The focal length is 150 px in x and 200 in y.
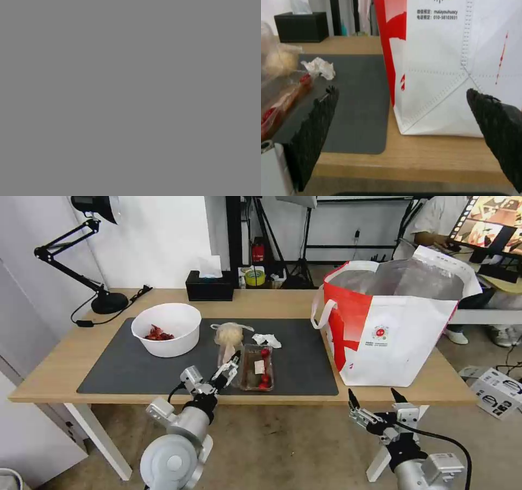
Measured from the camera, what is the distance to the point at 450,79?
24.1cm

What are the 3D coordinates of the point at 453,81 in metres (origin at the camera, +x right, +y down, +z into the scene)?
(0.099, -0.019, 0.241)

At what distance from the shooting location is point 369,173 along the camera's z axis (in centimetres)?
24.5

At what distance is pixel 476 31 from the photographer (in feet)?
0.715

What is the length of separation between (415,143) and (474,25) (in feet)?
0.552

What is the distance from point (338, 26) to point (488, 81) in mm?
941

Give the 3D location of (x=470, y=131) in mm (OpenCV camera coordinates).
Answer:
(137, 43, 266)

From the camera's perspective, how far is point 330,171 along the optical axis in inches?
9.78

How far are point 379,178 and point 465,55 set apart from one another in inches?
7.71

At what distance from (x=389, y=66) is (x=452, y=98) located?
12.1 centimetres

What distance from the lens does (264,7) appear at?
2.632 feet

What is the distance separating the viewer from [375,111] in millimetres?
341

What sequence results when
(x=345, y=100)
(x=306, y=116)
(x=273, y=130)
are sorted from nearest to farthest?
(x=306, y=116)
(x=273, y=130)
(x=345, y=100)

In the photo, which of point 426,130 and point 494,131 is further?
point 426,130

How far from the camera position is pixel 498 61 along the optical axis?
8.88 inches

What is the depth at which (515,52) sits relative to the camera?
22.1cm

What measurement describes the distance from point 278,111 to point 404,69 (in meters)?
0.263

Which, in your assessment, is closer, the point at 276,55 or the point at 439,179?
the point at 439,179

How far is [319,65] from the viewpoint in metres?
0.445

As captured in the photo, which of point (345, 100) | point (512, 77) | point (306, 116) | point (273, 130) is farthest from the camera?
point (345, 100)

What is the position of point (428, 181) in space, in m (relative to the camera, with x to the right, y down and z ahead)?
(0.058, 0.099, 0.243)

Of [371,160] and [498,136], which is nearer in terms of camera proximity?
[498,136]

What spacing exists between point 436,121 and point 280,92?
40.0 cm
